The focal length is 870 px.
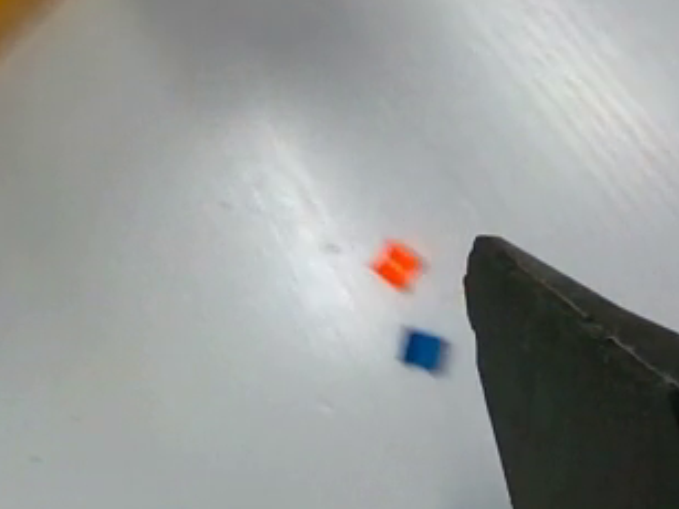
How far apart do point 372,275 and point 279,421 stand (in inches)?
3.26

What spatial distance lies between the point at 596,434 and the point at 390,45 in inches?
13.02

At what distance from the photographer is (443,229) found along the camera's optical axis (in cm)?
39.5

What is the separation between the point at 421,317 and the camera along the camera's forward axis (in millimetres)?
397

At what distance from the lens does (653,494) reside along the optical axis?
8.7cm

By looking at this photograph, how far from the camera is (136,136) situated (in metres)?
0.464

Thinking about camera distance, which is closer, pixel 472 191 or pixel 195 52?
pixel 472 191

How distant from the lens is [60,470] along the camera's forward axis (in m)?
0.471

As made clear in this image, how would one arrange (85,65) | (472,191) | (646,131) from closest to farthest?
1. (646,131)
2. (472,191)
3. (85,65)

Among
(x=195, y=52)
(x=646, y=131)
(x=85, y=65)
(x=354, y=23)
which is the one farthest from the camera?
(x=85, y=65)

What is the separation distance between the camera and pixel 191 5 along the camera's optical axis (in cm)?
45.5

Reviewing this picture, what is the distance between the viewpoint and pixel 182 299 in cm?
44.6

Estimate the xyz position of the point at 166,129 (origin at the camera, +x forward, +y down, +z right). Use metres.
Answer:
(0.456, -0.067, -0.093)

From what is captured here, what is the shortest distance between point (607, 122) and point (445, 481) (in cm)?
16.5

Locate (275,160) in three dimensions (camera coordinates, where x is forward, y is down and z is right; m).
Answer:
(0.430, -0.047, -0.032)

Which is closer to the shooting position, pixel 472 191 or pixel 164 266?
pixel 472 191

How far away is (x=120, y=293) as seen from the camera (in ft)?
1.517

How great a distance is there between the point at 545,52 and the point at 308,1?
0.397 feet

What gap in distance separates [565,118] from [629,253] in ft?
0.202

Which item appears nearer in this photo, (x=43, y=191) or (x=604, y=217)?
(x=604, y=217)

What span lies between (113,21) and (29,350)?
0.635ft

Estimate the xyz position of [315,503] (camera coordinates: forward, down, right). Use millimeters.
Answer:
(412, 112, -12)

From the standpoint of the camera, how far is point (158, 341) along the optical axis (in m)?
0.451
